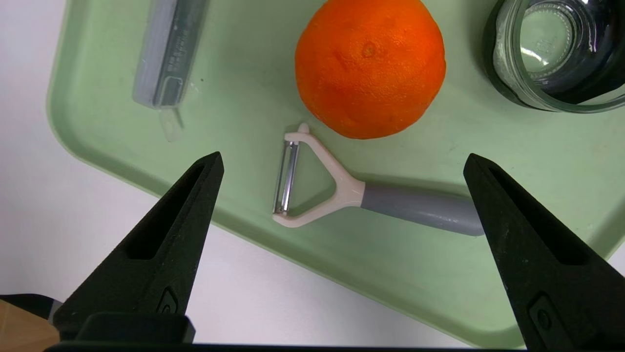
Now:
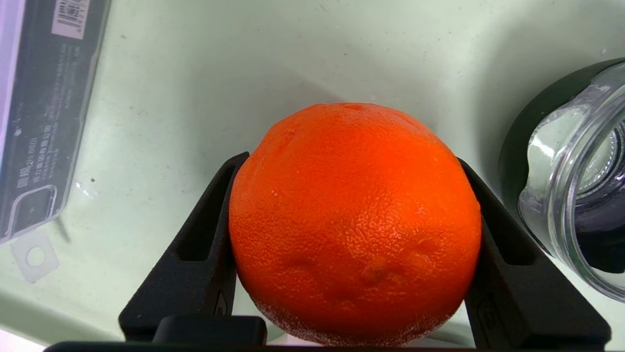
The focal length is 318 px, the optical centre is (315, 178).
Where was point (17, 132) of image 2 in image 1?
[175, 27]
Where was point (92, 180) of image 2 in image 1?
[201, 80]
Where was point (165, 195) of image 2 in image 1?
[250, 88]
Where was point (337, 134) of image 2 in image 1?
out of view
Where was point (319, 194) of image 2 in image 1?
[366, 17]
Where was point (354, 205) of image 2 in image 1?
[385, 19]
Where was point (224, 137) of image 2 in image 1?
[292, 43]
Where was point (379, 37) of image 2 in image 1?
out of view
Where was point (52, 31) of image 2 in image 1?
out of view
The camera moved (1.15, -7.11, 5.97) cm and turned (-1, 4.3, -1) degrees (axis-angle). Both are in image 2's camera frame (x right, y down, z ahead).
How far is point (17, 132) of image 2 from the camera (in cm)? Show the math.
In image 1: (175, 27)
Lens distortion: small
Without the rotation = (175, 27) rotated by (1, -4.3, 1) degrees = (147, 12)
Disparity in x = 147 - 17 = 130 px
Pixels from centre = 147 - 315 = -168 px
Depth = (focal length * move right - pixels from centre * move ahead) / disparity = (318 * 1.15 - (-168) * 5.97) / 130 = (365.7 - (-1002.96)) / 130 = 1368.66 / 130 = 10.5 cm
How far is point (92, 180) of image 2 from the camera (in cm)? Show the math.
In image 1: (201, 80)
Lens distortion: small
Without the rotation = (201, 80) rotated by (1, -4.3, 1) degrees = (174, 69)
Disparity in y = 69 - 180 = -111 px
Pixels from centre = 69 - 178 = -109 px
Depth = (focal length * move down - pixels from centre * move ahead) / disparity = (318 * (-7.11) - (-109) * 5.97) / (-111) = (-2260.98 - (-650.73)) / (-111) = -1610.25 / (-111) = 14.5 cm
